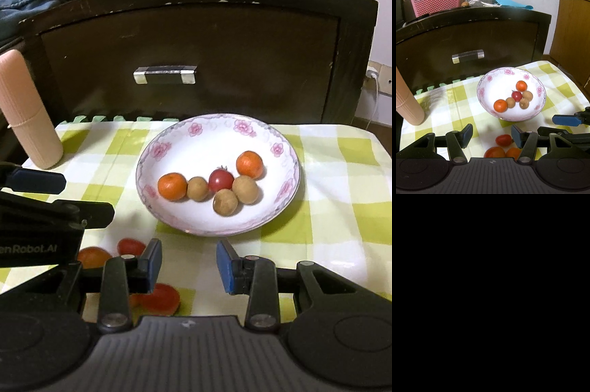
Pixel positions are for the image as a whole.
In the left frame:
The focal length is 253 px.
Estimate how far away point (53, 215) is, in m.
0.114
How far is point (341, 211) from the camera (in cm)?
24.4
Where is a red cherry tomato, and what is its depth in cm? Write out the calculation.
Location: (220, 180)
Opposite edges: (208, 182), (233, 176)
Apparent size = sqrt((233 - 208)^2 + (182 - 176)^2) = 26 px
True size: about 2.8 cm
Distance = focal length * true size / apparent size = 253 * 2.8 / 26 = 27.2 cm
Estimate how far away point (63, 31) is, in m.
0.309
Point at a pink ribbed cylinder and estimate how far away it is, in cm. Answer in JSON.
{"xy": [23, 111], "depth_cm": 27.2}
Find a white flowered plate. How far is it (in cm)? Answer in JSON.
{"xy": [284, 151], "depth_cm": 28.1}
